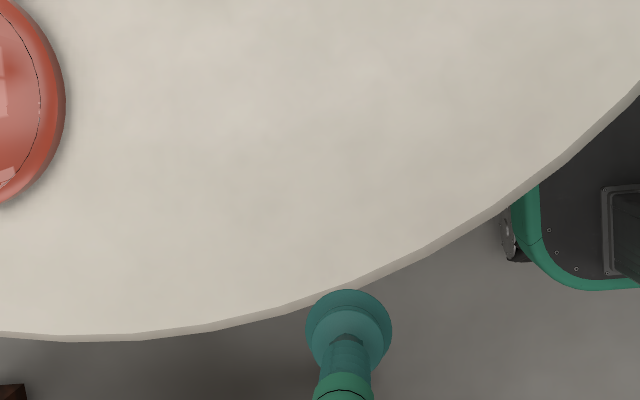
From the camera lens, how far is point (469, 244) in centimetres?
122.2

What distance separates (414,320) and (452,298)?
0.092 metres

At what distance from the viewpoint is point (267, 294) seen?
48.9cm

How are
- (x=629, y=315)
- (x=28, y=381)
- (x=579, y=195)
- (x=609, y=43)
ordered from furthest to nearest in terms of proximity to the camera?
(x=28, y=381), (x=629, y=315), (x=579, y=195), (x=609, y=43)

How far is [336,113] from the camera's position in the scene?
18.23 inches

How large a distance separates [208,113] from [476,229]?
0.860 metres

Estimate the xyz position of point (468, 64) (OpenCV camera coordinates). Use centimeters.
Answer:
(11.2, -10.2, 45.1)

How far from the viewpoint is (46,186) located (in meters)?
0.488

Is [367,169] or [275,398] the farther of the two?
[275,398]

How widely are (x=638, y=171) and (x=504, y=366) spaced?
1.727ft

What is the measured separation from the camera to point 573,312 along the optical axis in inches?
48.37

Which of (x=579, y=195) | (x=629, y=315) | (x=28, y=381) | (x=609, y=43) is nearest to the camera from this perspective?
(x=609, y=43)

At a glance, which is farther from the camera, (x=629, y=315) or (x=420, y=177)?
(x=629, y=315)

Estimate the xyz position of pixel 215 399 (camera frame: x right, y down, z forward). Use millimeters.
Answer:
(-230, 439, 1314)

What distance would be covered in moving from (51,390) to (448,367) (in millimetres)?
880

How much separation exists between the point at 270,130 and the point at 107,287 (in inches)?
7.50

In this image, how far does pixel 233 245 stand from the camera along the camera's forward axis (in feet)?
1.591

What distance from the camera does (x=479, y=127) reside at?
0.457 metres

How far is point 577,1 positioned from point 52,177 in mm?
429

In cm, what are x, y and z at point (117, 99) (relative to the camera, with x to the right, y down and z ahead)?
(-16.0, -8.0, 47.3)

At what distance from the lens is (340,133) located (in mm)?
465

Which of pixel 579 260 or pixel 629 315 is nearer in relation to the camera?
pixel 579 260

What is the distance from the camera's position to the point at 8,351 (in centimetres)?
133.1
